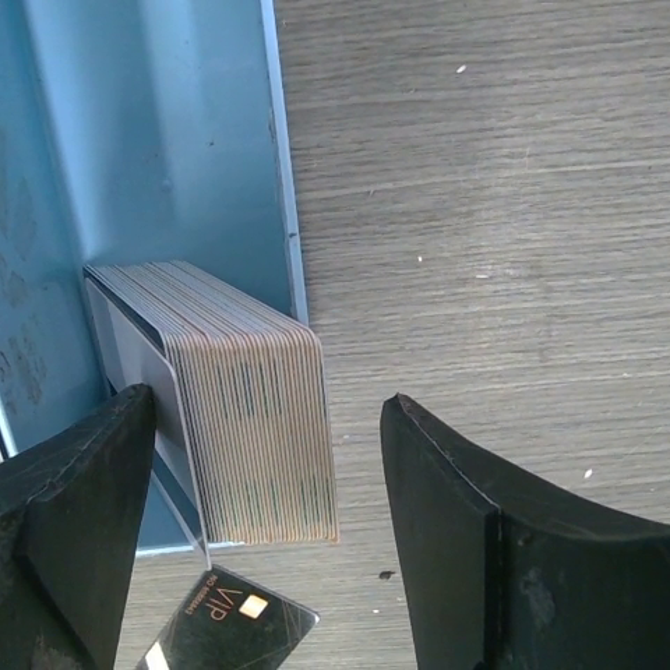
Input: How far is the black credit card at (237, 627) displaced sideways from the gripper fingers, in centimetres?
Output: From here, 1.5 cm left.
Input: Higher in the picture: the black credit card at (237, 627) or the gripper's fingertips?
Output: In the picture, the gripper's fingertips appear higher than the black credit card at (237, 627).
